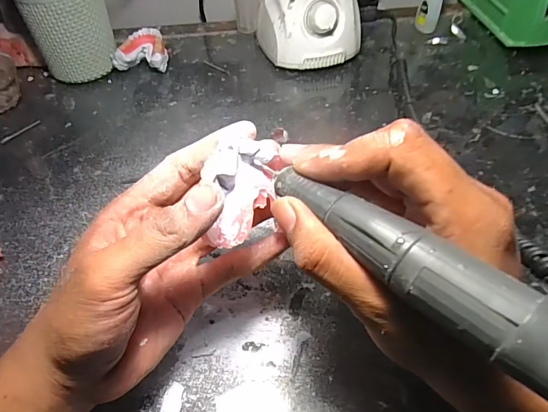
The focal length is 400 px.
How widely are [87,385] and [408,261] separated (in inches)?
6.08

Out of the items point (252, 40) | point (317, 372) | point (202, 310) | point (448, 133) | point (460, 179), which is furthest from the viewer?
point (252, 40)

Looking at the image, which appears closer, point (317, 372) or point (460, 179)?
point (460, 179)

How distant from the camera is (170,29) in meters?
0.57

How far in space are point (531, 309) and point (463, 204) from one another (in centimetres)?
4.3

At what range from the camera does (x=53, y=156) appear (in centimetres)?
38.4

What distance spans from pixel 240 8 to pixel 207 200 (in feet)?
1.28

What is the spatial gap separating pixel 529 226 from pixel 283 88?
0.893 ft

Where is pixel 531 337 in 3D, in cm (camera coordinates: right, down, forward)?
(7.5, 3.9, 12.5)

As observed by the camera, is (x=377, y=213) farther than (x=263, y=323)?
No

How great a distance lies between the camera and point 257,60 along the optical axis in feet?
1.66

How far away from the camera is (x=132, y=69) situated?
1.631 feet

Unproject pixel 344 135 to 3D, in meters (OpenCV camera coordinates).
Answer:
(0.066, -0.067, 0.407)

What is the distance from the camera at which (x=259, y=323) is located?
0.878 ft

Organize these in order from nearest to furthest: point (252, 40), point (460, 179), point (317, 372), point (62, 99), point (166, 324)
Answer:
point (460, 179), point (166, 324), point (317, 372), point (62, 99), point (252, 40)

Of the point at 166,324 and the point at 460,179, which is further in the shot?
the point at 166,324

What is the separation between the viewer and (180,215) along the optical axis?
0.578 ft

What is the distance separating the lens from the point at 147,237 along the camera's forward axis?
0.17m

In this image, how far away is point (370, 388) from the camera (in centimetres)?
24.6

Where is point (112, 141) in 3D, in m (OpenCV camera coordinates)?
(-0.169, -0.066, 0.401)

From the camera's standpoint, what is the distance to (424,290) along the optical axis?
14.4 centimetres

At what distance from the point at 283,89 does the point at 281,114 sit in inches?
1.80

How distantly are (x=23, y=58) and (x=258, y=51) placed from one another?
30.2 centimetres
